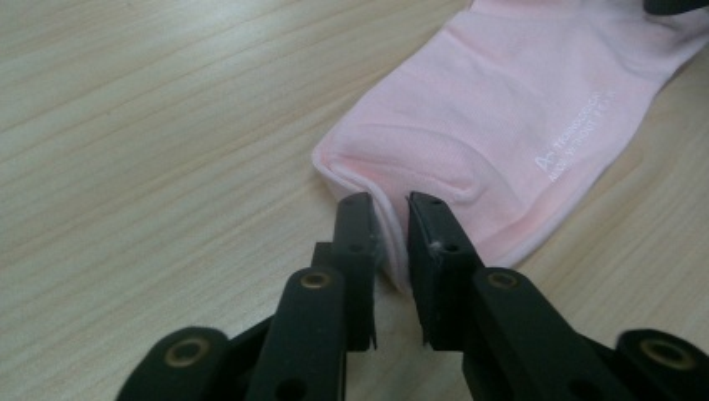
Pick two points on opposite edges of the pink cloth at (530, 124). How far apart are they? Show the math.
Real size: about 8.3 cm
Opposite edges: (444, 27), (587, 189)
Apparent size = sqrt((587 - 444)^2 + (189 - 27)^2) = 216 px
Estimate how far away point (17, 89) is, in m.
0.13
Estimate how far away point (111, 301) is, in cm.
10.3
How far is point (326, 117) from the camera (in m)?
0.14
